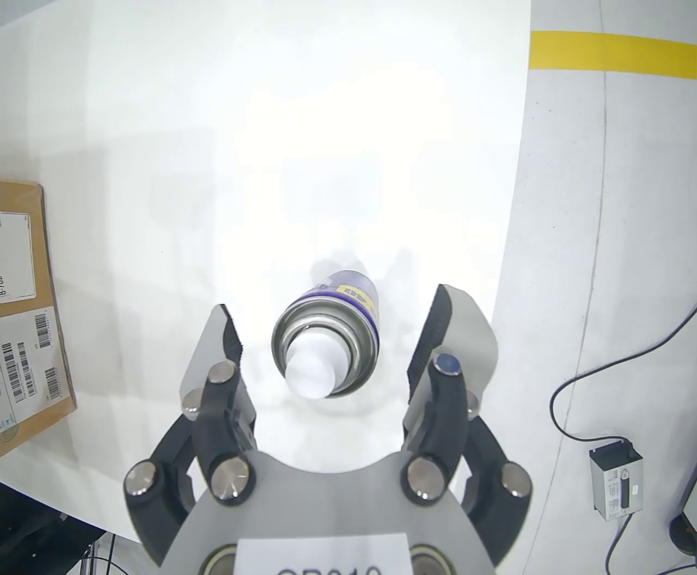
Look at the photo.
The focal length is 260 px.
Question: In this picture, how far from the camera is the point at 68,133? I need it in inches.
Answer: About 7.9 inches

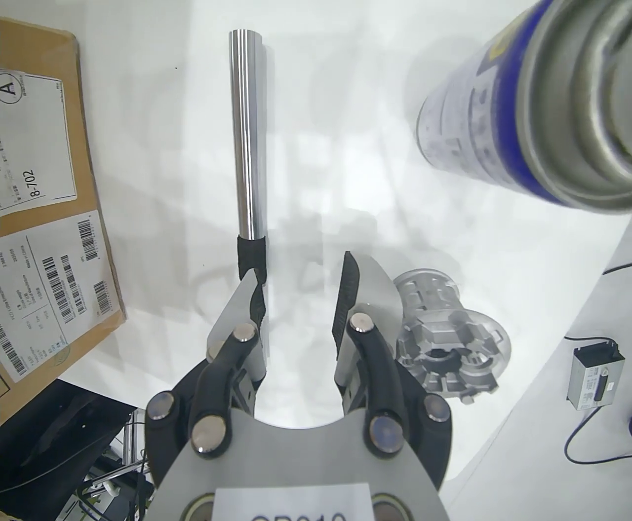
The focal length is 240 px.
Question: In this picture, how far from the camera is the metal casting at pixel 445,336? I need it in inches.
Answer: About 4.0 inches

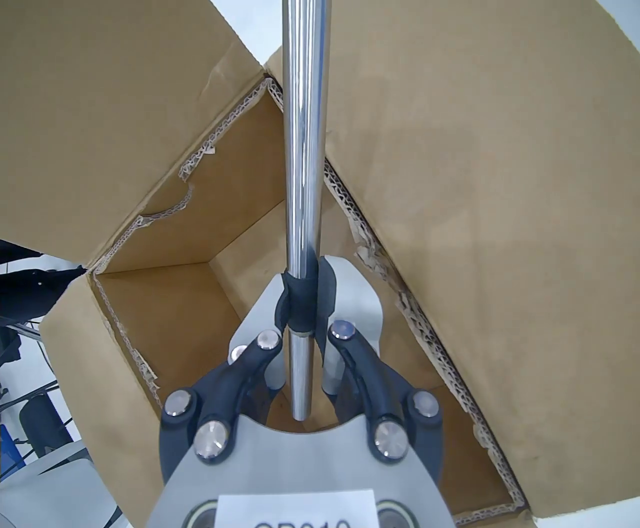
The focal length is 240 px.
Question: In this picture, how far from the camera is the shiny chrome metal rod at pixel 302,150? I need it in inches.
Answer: About 3.7 inches

